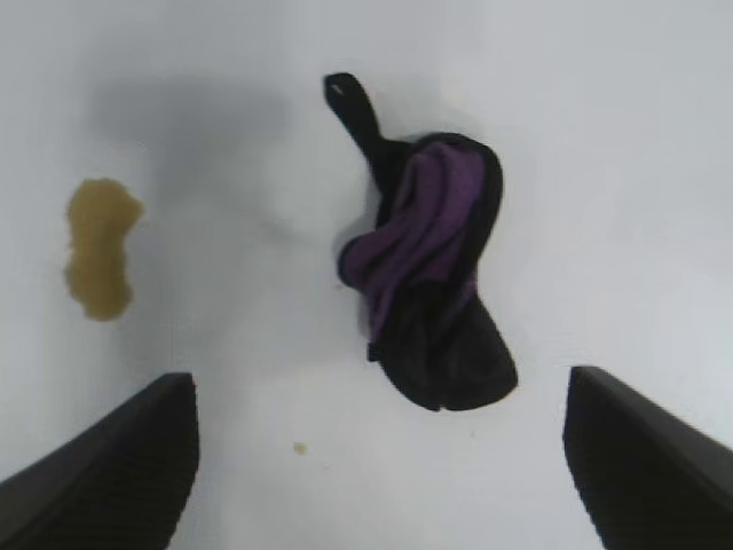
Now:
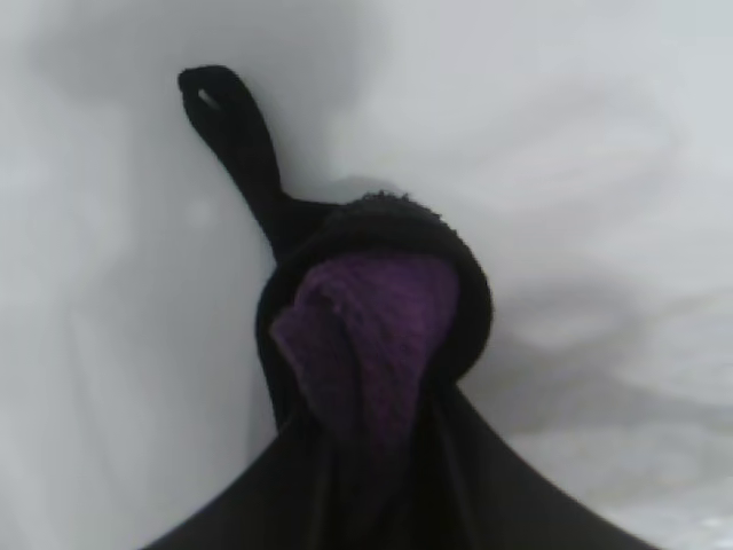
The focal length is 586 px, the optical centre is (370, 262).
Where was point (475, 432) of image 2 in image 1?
on the gripper
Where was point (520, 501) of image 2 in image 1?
on the gripper
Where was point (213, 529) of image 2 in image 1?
on the gripper
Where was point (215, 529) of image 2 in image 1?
on the gripper
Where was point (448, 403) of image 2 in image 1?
on the gripper
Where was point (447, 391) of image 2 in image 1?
on the gripper
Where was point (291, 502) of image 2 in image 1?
on the gripper
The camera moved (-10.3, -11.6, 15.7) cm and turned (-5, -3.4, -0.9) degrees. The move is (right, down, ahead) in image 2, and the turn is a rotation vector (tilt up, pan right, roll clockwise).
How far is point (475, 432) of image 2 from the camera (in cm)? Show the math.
Match in image 1: it moves with the camera, so can't triangulate
Estimated depth ≈ 9.1 cm
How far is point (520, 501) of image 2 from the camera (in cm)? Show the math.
Match in image 1: it moves with the camera, so can't triangulate
Estimated depth ≈ 7.3 cm
